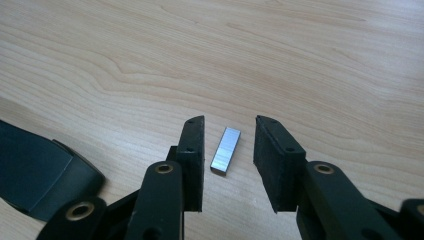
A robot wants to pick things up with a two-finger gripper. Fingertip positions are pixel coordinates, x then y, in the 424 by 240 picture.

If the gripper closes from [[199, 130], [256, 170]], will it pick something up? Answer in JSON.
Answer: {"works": true}

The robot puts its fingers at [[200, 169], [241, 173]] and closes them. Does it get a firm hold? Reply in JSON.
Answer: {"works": true}

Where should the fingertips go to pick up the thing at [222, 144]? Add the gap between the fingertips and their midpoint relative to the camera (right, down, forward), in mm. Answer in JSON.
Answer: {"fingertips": [[205, 145], [247, 159]], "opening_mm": 36, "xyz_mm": [11, 26, 172]}

